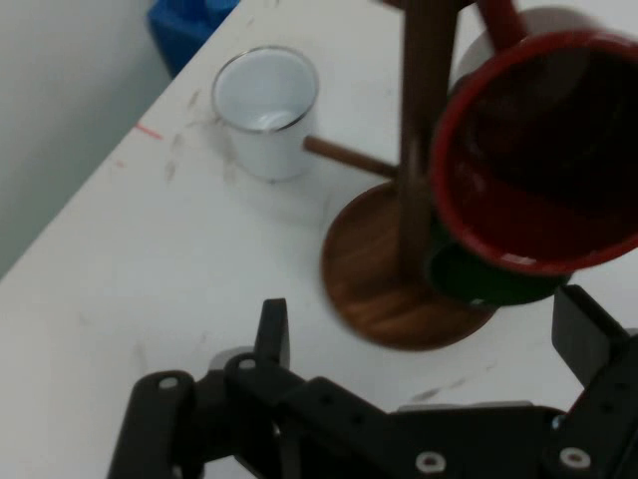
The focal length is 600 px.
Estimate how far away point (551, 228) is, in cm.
28.1
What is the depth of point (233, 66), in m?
0.476
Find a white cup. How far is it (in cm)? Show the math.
Position in the image: (264, 109)
Endpoints: (255, 176), (269, 47)
Apparent size = sqrt((269 - 255)^2 + (176 - 47)^2) = 130 px
Real size ≈ 10.3 cm
Distance = focal length * real size / apparent size = 600 * 10.3 / 130 = 47.5 cm
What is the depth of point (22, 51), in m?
0.581
